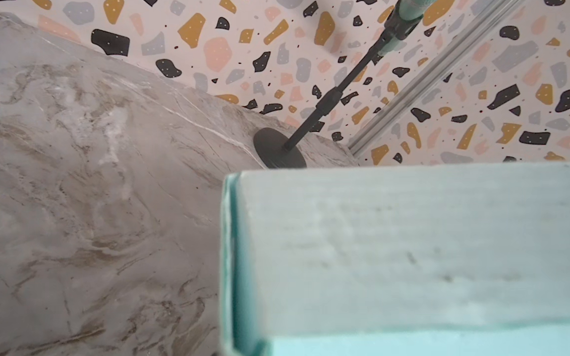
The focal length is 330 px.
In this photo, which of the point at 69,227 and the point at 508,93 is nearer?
the point at 69,227

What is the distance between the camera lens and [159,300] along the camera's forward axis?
0.289 m

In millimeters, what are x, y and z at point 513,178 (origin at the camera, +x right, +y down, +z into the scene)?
(48, 0, 80)

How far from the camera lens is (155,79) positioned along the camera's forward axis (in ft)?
1.640

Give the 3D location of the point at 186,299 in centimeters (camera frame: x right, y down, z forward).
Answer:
(-9.6, 10.9, 30.8)

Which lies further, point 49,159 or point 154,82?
point 154,82

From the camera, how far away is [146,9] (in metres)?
0.471

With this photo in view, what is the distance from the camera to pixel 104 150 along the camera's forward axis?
0.347 m

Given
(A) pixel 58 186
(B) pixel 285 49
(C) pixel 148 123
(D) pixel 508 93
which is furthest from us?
(D) pixel 508 93

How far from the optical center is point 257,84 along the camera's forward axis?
0.671m

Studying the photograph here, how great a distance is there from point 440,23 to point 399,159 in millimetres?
294

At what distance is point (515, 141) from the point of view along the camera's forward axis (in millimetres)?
760

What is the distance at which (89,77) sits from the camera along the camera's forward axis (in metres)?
0.402

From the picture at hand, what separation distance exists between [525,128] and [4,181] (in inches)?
34.41

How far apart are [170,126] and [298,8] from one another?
11.97 inches

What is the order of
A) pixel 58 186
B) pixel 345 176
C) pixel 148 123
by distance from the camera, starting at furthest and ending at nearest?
pixel 148 123 > pixel 58 186 > pixel 345 176

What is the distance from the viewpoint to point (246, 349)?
4.9cm

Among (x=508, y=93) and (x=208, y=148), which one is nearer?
(x=208, y=148)

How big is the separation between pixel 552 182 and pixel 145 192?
1.135ft

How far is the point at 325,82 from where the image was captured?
2.468 ft

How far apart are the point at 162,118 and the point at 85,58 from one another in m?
0.125

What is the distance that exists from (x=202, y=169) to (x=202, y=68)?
224mm

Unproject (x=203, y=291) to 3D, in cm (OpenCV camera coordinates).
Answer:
(-8.3, 10.7, 32.8)
